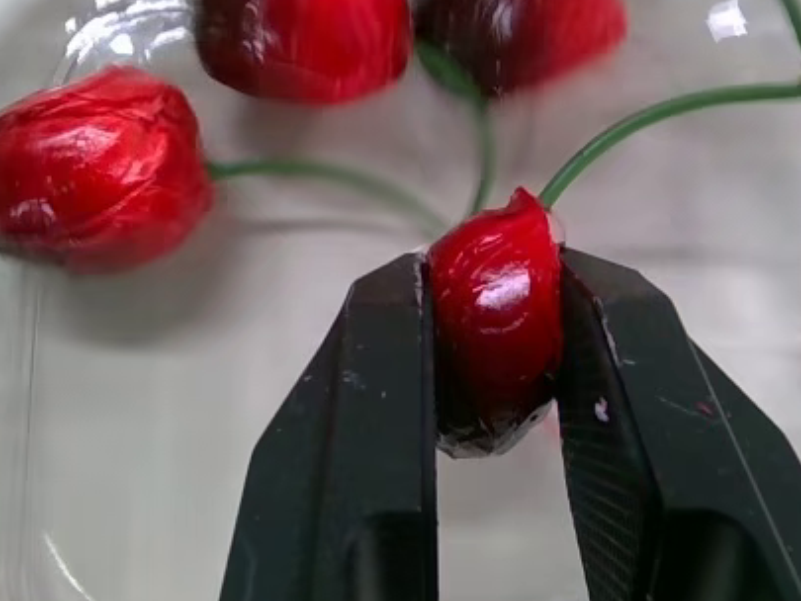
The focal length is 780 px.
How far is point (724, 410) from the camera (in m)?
0.067
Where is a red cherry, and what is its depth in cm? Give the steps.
Location: (86, 180)
Edges: (53, 90), (115, 269)
Size in pixels = √((115 − 53)² + (269 − 90)²) = 189 px
Actual size ≈ 2.7 cm
Distance from the camera = focal length × actual size / size in pixels = 780 × 2.7 / 189 = 11.1 cm
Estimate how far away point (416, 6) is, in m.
0.130
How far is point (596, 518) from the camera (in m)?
0.072
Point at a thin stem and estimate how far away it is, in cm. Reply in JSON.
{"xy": [358, 180], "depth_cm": 13.0}
